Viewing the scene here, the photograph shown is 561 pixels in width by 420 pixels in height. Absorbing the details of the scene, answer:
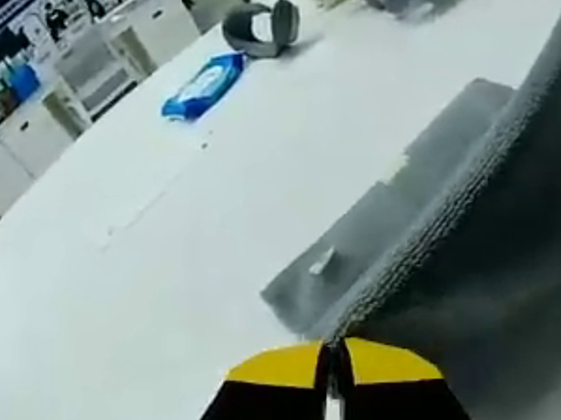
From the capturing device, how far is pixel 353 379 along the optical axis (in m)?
0.087

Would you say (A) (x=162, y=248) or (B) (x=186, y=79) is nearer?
(A) (x=162, y=248)

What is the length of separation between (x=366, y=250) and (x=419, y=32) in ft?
1.313

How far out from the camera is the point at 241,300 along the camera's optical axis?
1.228 ft

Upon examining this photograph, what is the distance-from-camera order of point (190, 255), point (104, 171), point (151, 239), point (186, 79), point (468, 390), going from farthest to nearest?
point (186, 79) → point (104, 171) → point (151, 239) → point (190, 255) → point (468, 390)

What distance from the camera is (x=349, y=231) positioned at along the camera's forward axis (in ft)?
1.197

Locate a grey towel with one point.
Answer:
(513,192)

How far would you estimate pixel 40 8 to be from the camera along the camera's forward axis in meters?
4.637

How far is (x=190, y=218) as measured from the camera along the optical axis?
50.3 centimetres

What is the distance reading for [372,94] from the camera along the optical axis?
493mm

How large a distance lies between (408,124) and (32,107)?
272.1 cm

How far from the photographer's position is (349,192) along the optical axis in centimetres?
39.8

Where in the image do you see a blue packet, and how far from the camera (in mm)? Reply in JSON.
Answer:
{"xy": [199, 85], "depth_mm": 737}

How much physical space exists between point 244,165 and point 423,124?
0.235 m

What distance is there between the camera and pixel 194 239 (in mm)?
469

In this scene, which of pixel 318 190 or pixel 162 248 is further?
pixel 162 248

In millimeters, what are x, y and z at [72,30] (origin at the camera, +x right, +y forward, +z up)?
(-1848, 2804, 1419)

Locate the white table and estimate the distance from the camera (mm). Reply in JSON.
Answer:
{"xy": [137, 248], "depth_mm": 515}

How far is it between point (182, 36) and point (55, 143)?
1.199m

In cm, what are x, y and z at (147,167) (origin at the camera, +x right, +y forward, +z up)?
(-23.3, 66.1, 6.7)
